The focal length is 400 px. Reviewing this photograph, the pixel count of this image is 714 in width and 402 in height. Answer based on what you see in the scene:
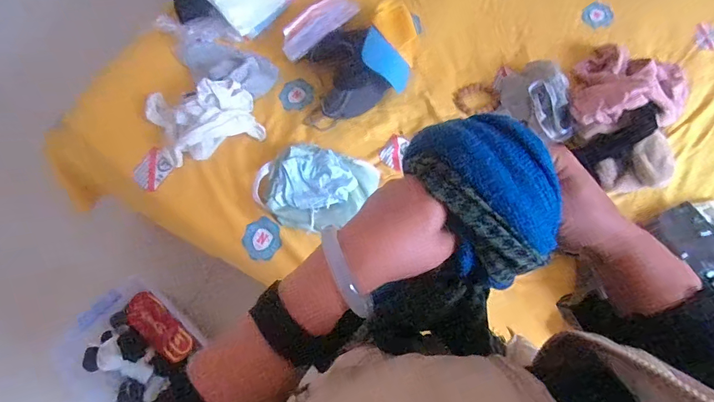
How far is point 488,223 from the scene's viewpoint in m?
0.27

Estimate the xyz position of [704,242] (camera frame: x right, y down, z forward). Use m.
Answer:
(0.699, 0.083, 0.812)

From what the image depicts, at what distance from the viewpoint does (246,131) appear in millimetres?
880

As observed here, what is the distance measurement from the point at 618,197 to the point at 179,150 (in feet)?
3.15

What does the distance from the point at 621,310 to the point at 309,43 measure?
34.49 inches

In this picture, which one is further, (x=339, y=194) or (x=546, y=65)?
(x=546, y=65)

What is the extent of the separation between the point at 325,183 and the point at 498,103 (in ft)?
1.54

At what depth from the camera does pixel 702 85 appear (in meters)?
1.06

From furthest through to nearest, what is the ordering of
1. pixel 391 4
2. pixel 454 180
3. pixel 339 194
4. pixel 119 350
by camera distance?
1. pixel 119 350
2. pixel 391 4
3. pixel 339 194
4. pixel 454 180

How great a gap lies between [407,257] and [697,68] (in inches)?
50.35

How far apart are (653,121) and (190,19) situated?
1040 millimetres

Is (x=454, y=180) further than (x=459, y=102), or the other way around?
(x=459, y=102)

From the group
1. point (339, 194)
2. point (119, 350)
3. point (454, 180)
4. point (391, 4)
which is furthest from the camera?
point (119, 350)

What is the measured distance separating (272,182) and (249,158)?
8.8 cm

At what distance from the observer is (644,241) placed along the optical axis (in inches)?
11.80

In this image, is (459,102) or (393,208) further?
(459,102)

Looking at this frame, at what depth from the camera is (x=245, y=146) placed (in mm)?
896

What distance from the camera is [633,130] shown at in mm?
856

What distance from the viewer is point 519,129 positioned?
292 mm

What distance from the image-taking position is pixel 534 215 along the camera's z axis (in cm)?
27.9

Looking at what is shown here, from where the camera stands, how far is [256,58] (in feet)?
3.22

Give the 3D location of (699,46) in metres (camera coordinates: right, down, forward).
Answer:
(0.927, -0.417, 1.093)

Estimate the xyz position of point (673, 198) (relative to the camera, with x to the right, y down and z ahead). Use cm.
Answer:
(67.0, -0.5, 85.5)
